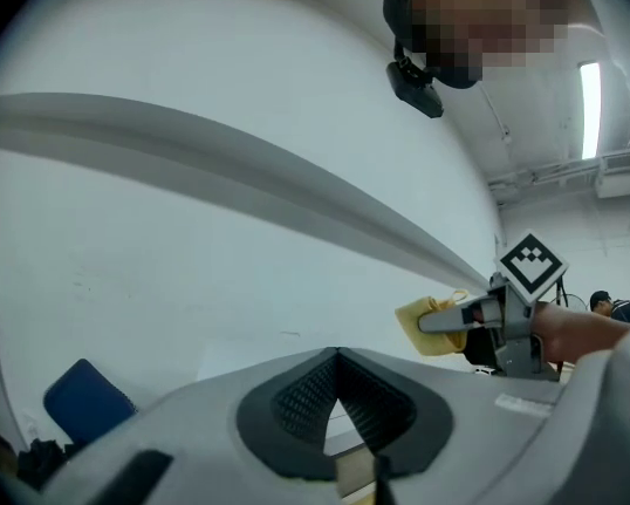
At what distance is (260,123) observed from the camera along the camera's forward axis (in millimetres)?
424

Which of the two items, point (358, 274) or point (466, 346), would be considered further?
point (358, 274)

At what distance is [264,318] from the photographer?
53.1 cm

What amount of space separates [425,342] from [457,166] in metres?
1.634

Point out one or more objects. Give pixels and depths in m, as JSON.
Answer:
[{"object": "cloth", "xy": [412, 319], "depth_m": 0.223}]

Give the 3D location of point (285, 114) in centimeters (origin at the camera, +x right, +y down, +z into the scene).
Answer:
(-9.6, -41.5, 46.1)

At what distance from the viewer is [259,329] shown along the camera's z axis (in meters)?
0.519

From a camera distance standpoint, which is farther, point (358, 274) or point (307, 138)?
point (358, 274)

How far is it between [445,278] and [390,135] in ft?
3.436

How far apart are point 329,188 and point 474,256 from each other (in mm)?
1376

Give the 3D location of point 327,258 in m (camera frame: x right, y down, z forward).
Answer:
(0.046, 0.022, 0.660)

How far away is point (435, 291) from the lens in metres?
1.014

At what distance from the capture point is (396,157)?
69.0cm

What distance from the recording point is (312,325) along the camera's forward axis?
599 millimetres

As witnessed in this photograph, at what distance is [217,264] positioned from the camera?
0.492 m

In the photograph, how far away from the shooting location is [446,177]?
96.8 centimetres

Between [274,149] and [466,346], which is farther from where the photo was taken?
[274,149]

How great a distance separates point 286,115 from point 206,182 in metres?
0.314
